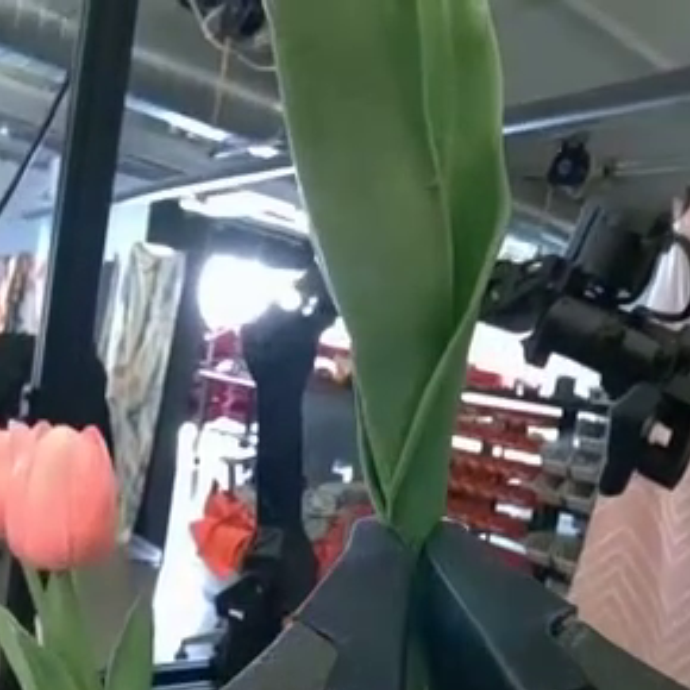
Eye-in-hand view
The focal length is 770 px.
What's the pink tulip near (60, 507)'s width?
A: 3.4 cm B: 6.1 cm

A

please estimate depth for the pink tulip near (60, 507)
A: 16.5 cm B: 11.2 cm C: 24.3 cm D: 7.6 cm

C

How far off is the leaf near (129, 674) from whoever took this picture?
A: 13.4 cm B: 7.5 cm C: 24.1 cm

C

